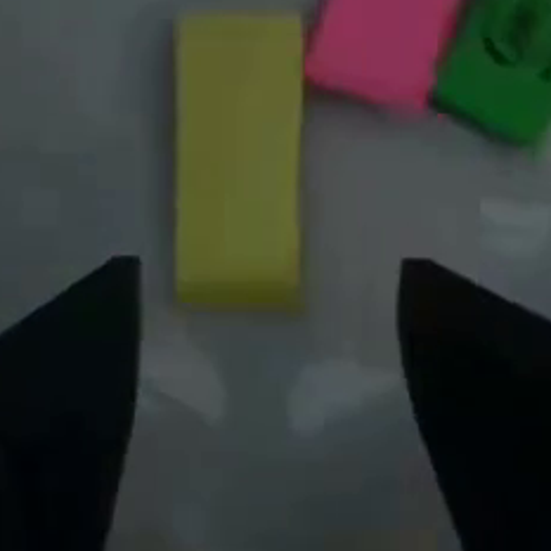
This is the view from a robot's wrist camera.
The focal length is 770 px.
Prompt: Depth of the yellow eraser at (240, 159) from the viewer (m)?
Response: Roughly 0.124 meters.

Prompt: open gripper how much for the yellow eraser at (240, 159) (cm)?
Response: Roughly 2.0 centimeters.

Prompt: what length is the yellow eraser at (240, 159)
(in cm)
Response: Roughly 4.8 centimeters.

